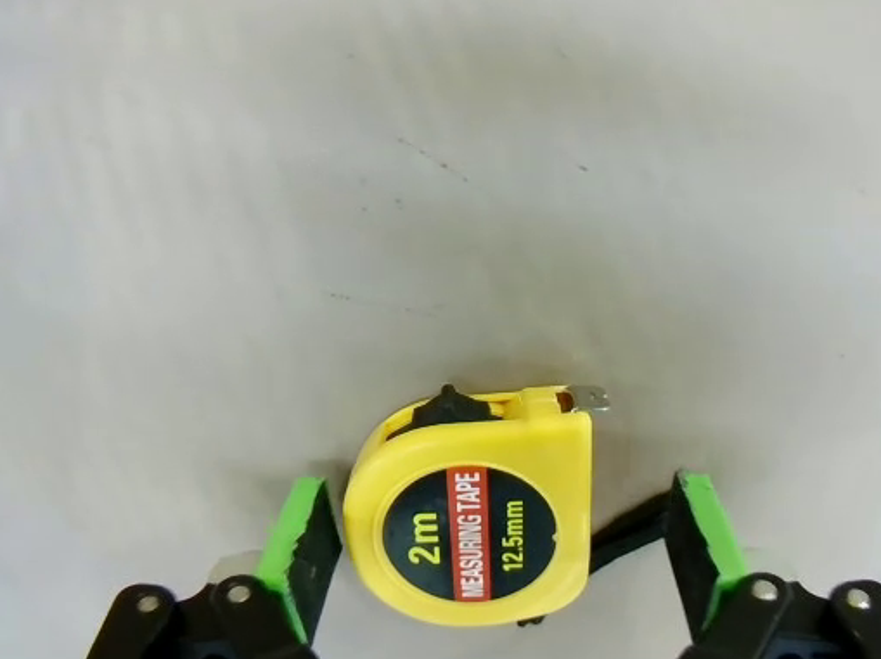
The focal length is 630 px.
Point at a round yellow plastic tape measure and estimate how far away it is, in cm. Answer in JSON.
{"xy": [471, 521], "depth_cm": 13.3}
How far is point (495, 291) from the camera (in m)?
0.14
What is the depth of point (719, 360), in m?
0.15
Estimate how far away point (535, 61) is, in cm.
12.5
